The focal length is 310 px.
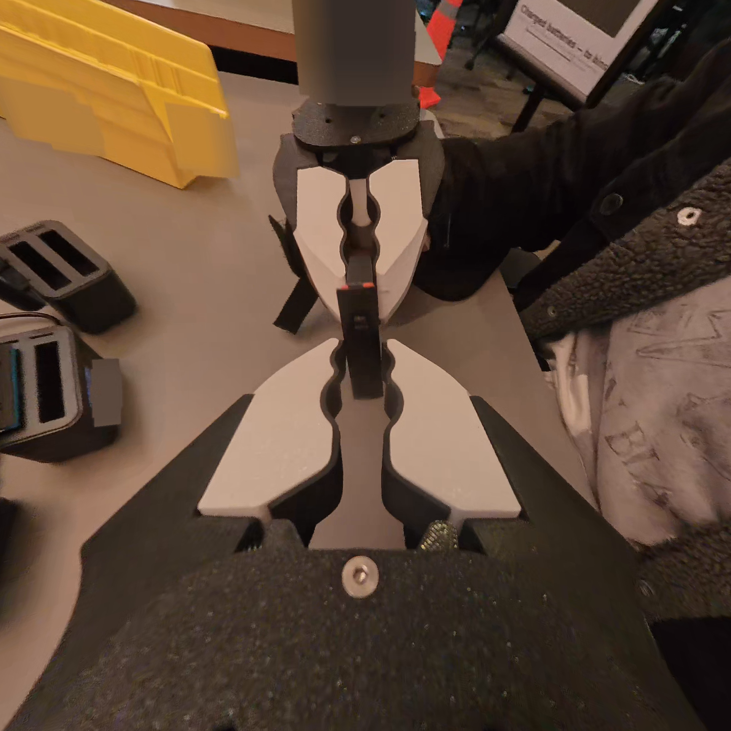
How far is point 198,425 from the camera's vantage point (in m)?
0.24

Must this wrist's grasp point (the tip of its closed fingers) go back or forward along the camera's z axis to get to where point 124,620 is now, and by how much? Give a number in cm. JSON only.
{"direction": "back", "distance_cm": 9.7}

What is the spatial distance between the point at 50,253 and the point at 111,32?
0.28m

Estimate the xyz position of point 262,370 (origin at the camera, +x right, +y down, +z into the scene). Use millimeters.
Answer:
(-91, 5, 272)

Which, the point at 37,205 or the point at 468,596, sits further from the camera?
the point at 37,205

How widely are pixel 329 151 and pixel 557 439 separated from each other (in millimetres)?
309

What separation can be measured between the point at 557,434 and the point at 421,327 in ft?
0.56

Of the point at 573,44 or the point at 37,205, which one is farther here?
the point at 573,44

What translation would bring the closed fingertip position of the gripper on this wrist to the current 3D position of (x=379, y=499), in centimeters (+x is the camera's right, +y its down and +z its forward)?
(1.2, 11.5, 9.8)

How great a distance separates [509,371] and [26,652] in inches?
15.87

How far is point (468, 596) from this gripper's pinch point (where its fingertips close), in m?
0.11

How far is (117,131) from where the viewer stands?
30.9 cm

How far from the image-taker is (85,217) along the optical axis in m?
0.31

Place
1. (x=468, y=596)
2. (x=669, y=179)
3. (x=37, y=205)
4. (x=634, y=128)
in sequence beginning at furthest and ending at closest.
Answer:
(x=37, y=205) → (x=634, y=128) → (x=669, y=179) → (x=468, y=596)

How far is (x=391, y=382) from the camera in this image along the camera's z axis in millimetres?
100

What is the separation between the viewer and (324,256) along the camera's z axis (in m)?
0.14

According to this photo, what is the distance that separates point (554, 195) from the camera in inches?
13.22

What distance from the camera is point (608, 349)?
28.1cm

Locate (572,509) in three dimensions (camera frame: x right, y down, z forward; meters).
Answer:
(0.043, 0.030, 0.064)

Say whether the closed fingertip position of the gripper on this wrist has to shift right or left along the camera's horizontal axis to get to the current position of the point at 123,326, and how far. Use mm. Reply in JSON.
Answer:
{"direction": "left", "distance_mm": 208}

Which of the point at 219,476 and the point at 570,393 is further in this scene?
the point at 570,393

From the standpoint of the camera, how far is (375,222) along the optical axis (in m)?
0.15

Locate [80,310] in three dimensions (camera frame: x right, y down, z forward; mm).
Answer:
(-214, -41, 230)

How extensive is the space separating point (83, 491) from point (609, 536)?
0.932 feet

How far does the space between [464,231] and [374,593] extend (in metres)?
0.37

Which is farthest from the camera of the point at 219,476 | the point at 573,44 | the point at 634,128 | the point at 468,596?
the point at 573,44

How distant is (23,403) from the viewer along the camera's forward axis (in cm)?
17.9
